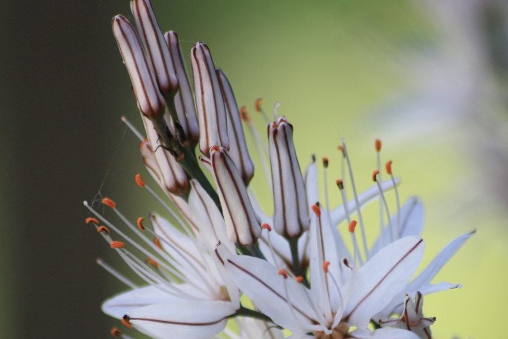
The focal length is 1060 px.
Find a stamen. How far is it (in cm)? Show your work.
Pixel: (355, 195)
Endpoints: (342, 140), (367, 254)
Size in the image = √((367 − 342)² + (254 − 140)²) = 117 px
True size ≈ 1.7 cm
Depth = focal length × true size / size in the image = 1060 × 1.7 / 117 = 15.4 cm
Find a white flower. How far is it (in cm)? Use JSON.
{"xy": [332, 314], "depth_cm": 14.3}
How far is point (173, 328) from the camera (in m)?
0.137
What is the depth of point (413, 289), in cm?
14.0
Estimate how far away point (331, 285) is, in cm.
14.5
